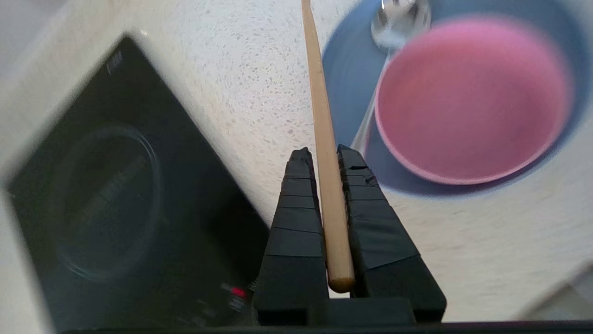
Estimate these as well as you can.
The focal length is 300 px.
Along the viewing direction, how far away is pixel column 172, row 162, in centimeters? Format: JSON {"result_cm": 34.9}
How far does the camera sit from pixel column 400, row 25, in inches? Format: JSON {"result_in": 10.3}
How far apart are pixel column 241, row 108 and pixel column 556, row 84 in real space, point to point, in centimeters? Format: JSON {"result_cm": 26.5}
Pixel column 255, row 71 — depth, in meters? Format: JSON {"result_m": 0.333}
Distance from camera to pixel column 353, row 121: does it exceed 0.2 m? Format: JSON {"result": true}
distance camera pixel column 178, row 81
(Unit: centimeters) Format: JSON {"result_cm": 37.3}
